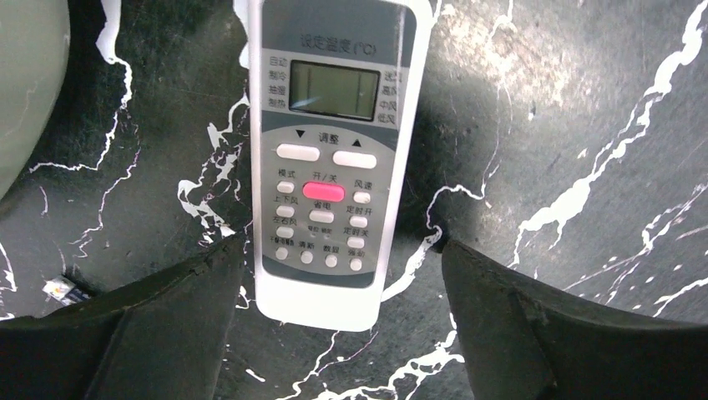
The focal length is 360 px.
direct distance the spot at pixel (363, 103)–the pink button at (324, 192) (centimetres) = 3
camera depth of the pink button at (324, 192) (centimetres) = 12
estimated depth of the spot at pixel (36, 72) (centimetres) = 9
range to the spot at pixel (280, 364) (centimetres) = 20
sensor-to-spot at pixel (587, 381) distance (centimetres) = 6
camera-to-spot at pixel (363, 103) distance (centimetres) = 11
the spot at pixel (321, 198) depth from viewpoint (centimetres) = 13
